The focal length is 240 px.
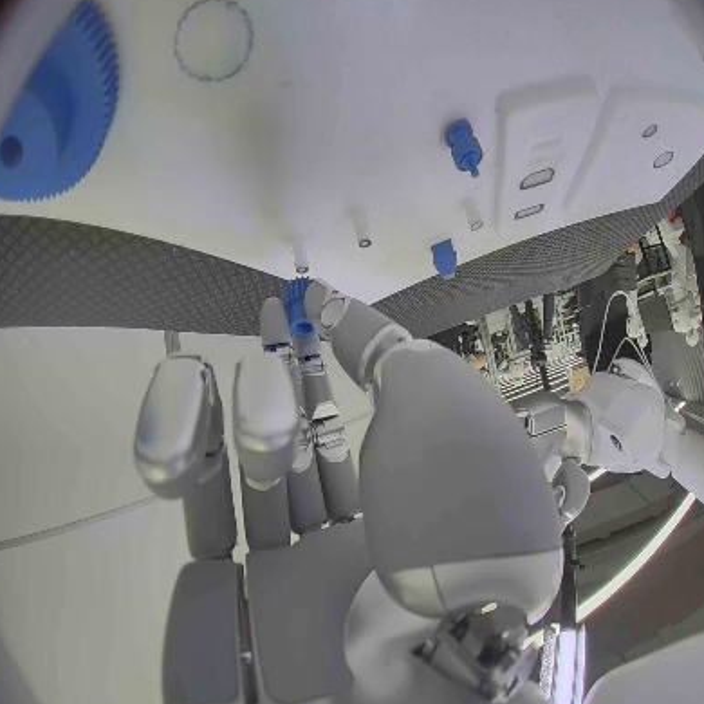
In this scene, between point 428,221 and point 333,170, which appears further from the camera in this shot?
point 428,221

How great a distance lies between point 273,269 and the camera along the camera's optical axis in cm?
17.8

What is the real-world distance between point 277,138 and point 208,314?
7.16 inches

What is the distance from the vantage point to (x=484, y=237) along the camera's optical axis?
0.637 ft

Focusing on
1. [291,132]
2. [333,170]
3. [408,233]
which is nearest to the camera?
[291,132]

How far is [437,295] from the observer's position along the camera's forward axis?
13.28 inches

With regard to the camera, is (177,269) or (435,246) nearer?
(177,269)

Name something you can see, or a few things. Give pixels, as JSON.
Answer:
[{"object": "toothed blue gear wheel", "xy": [51, 111]}]

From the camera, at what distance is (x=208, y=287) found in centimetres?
17.8

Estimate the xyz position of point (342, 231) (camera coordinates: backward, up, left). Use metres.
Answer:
(-0.157, 0.064, 0.007)

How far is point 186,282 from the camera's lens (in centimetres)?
15.8

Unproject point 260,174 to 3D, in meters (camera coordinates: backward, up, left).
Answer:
(-0.097, 0.065, 0.042)

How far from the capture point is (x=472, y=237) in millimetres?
192

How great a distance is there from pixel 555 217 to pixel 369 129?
0.187 m

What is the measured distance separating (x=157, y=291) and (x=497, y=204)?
0.826 ft

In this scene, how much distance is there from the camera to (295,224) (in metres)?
0.137

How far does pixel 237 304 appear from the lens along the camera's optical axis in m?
0.221

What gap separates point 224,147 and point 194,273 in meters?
0.097
